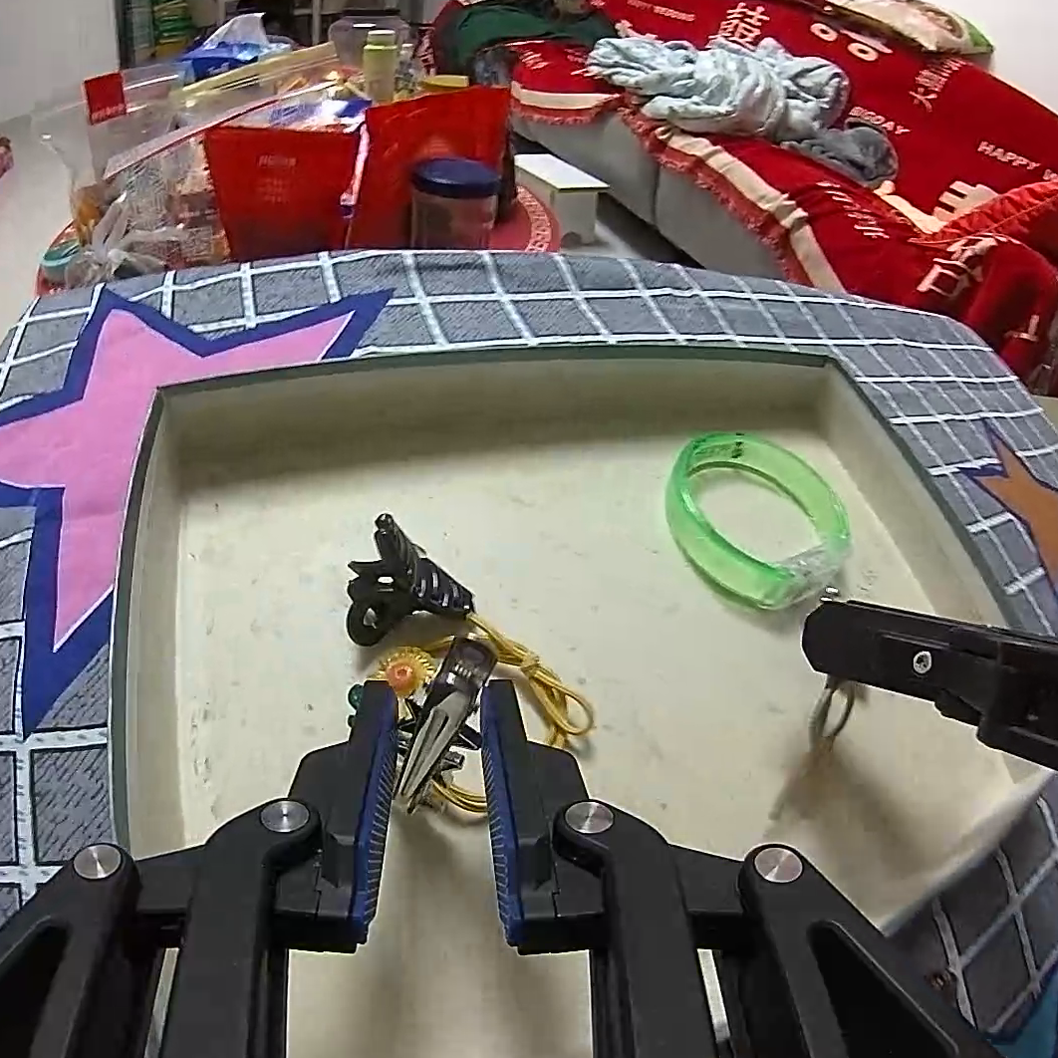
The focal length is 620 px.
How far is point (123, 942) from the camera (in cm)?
5.6
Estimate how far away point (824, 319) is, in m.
0.34
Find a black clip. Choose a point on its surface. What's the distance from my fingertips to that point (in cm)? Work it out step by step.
Where the fingertips would meet: at (439, 702), depth ≈ 13.1 cm
Black clip: at (392, 585), depth ≈ 16.2 cm
Ahead = object depth − fingertip depth = 16.2 − 13.1 = 3.1 cm
Right of the fingertips ≈ -1.3 cm
Down from the fingertips ≈ -2.3 cm
Total distance = √(ahead² + right² + down²) = √(3.1² + (-1.3)² + (-2.3)²) = 4.1 cm
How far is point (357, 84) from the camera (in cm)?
76.9
